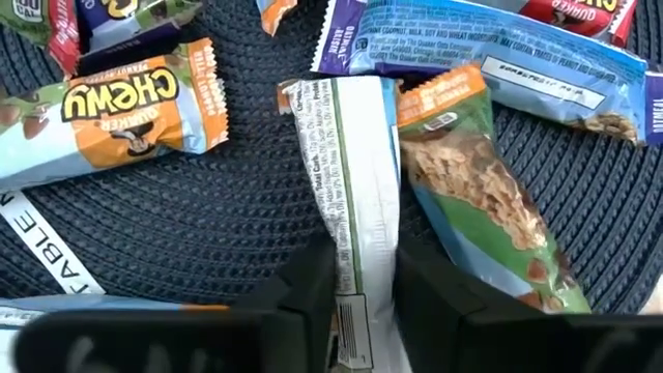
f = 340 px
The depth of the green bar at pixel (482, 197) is 106 mm.
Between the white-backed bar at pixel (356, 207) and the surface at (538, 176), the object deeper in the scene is the surface at (538, 176).
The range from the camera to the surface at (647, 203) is 128 mm.
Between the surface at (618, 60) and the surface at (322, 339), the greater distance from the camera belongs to the surface at (618, 60).
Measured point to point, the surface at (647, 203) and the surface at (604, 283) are 37 mm apart.
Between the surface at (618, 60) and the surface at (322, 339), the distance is 140 mm.
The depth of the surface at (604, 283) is 121 mm.
